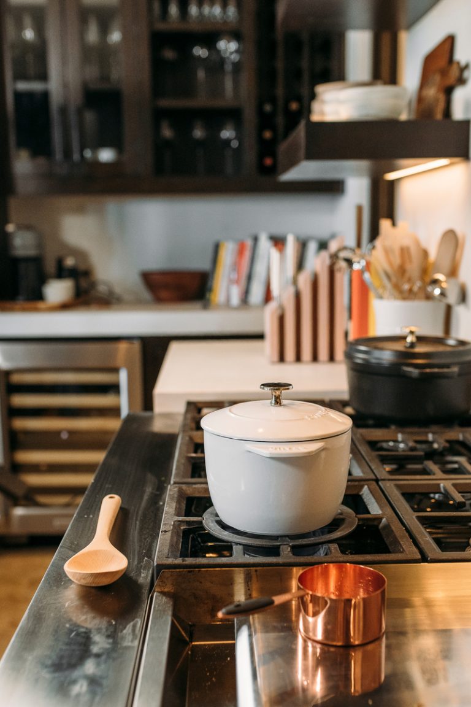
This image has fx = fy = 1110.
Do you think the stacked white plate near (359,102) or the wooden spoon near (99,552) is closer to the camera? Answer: The wooden spoon is in front.
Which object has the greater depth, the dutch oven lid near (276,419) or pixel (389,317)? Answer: Pixel (389,317) lies farther out.
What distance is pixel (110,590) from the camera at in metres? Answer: Estimated at 1.53 metres.
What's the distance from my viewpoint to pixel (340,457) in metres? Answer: 1.58 metres from the camera.
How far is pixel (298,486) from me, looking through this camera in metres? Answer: 1.55 metres.
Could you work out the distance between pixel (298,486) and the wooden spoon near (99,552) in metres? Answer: It comes to 0.30 metres.
